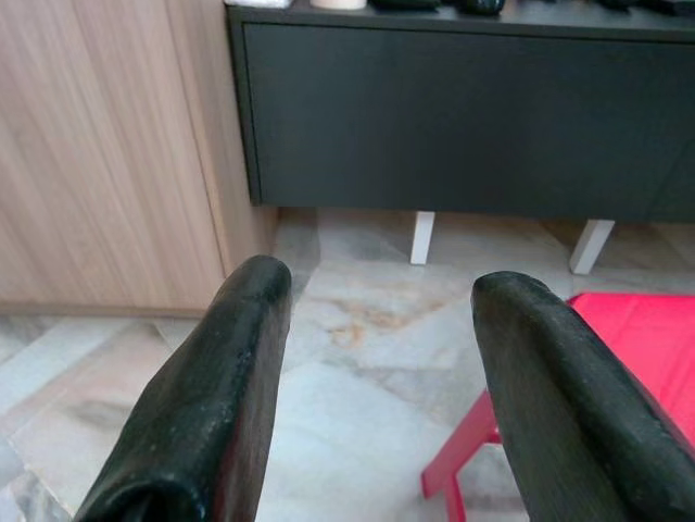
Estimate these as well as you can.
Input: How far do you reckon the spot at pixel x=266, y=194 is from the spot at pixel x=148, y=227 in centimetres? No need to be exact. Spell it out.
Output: Twenty-two centimetres.
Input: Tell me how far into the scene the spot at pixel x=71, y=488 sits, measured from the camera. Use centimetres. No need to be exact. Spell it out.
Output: Sixty-four centimetres.
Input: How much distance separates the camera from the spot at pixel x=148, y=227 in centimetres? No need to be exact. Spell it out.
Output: Sixty-eight centimetres.
